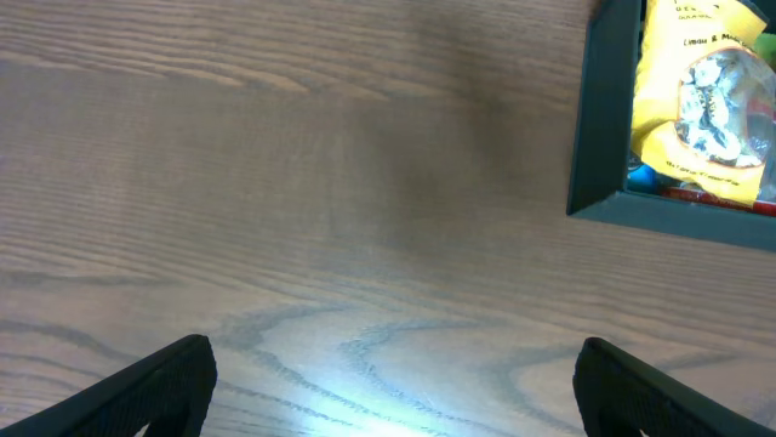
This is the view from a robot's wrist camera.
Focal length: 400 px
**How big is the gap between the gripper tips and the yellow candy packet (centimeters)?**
Roughly 29.0 centimetres.

